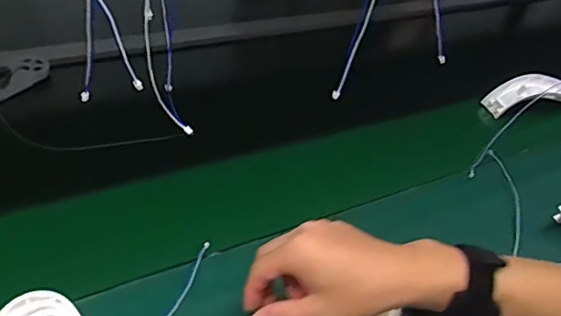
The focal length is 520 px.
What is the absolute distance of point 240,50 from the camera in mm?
843

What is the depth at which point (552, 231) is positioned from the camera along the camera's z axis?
625 millimetres

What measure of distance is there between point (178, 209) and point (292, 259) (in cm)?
41.1

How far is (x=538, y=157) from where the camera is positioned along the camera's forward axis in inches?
38.41

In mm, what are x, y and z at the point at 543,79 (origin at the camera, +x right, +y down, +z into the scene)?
(432, -128, 831)

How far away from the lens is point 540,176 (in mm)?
956

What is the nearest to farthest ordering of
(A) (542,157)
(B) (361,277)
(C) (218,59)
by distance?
(B) (361,277), (C) (218,59), (A) (542,157)

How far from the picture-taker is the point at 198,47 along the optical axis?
0.85 metres

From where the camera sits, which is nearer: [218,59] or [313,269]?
[313,269]

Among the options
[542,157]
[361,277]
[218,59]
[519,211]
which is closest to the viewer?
[361,277]

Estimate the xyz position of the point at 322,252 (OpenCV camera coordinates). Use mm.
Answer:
(32, 70, 383)

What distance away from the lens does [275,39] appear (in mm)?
832

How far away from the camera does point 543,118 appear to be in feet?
3.02

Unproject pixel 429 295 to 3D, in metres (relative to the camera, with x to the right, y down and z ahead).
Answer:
(0.107, 0.099, 0.367)

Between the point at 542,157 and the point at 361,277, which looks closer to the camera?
the point at 361,277

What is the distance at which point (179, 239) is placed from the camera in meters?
0.76

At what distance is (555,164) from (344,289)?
761 millimetres

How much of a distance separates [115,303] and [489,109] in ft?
2.06

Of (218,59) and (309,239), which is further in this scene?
(218,59)

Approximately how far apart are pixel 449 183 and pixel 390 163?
0.11 m

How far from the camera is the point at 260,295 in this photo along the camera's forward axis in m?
0.42

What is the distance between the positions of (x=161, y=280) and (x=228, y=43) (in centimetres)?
46.0

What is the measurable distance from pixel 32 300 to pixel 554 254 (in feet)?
1.86
